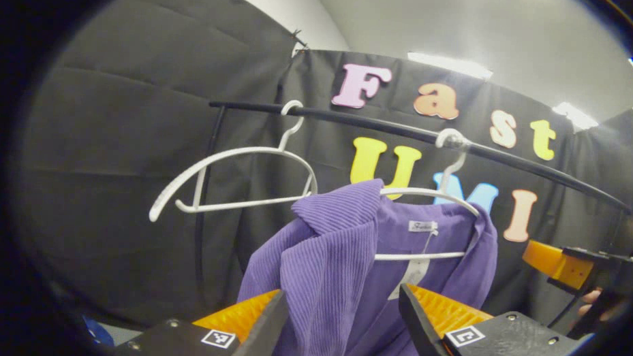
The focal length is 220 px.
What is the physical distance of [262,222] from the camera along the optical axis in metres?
1.176

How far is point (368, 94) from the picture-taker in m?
1.239

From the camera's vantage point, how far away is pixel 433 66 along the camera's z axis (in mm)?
1132

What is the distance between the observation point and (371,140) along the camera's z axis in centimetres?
120.5

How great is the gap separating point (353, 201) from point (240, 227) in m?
1.119

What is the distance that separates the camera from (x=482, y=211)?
0.917 ft

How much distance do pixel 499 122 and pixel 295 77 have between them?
1400 mm

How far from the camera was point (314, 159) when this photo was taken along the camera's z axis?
1258mm

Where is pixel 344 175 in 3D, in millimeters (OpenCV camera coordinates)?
(157, -13, 1216)

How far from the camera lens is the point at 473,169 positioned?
95.6 cm

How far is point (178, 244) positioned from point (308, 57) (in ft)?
5.251

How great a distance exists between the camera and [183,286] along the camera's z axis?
2.953 feet

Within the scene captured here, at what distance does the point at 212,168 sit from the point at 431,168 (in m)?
1.180

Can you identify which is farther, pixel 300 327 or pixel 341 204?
pixel 341 204

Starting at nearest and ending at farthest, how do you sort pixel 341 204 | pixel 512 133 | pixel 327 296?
pixel 327 296, pixel 341 204, pixel 512 133

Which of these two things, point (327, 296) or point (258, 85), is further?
point (258, 85)

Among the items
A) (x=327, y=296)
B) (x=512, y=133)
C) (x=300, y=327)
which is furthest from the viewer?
(x=512, y=133)

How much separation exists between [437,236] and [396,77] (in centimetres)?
129.0

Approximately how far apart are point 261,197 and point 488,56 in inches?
127.75

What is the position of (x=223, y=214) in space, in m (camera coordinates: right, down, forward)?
(-0.512, 0.221, 1.104)

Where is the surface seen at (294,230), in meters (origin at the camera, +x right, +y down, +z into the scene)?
(-0.024, 0.062, 0.219)

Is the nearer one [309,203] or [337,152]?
[309,203]

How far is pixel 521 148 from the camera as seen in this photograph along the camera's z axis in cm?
86.0
